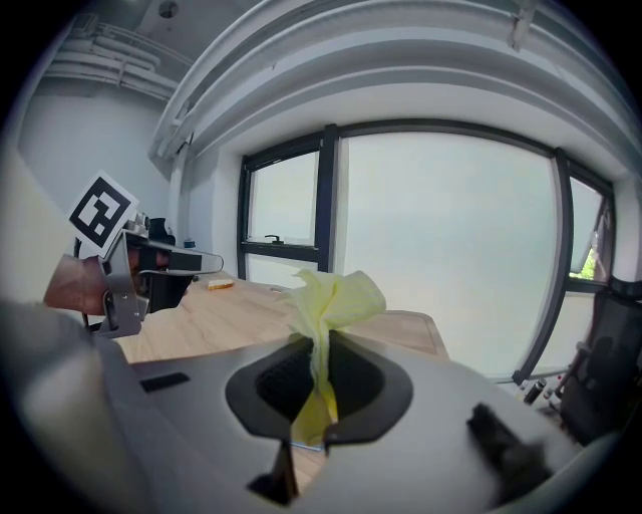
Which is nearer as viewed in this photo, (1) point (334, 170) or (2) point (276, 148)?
(1) point (334, 170)

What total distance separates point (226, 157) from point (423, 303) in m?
1.944

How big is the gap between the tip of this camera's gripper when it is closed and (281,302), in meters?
0.552

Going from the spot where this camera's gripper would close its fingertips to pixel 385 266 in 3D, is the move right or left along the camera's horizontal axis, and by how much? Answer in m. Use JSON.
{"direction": "right", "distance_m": 0.393}

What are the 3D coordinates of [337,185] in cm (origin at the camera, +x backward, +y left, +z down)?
(-93.9, -9.4, -46.8)

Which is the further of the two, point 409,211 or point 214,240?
point 214,240

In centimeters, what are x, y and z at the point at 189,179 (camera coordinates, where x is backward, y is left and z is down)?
(-137.7, 163.9, -94.8)

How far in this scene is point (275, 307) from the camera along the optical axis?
1.853 ft

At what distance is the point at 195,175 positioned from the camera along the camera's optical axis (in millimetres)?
1324

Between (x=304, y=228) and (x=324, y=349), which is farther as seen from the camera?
(x=304, y=228)

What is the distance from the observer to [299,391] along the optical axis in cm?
7.6

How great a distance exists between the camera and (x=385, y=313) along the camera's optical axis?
546 millimetres

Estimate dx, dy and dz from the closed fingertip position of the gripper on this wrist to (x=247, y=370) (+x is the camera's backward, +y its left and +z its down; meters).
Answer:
(0.056, 0.024, -0.006)

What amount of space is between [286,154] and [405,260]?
3.829 ft

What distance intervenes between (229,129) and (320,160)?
3.095ft

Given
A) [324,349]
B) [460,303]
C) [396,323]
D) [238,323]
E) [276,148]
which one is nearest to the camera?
[324,349]

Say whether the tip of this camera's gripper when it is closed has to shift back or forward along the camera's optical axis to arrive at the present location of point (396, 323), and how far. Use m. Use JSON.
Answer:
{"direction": "forward", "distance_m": 0.366}

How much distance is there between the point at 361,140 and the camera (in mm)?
860

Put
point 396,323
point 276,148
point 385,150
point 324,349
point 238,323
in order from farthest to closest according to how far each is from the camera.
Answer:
point 276,148 > point 385,150 > point 396,323 > point 238,323 > point 324,349

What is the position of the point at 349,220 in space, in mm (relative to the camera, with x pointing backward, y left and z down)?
(-973, -173, -239)

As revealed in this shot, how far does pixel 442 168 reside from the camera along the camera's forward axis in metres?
0.674

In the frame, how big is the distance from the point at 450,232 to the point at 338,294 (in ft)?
3.092

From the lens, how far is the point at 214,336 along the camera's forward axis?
13.65 inches

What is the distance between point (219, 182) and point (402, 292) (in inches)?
66.03

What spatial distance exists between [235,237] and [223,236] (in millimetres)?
127

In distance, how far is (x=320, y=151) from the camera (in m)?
0.891

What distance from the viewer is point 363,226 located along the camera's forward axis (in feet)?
3.068
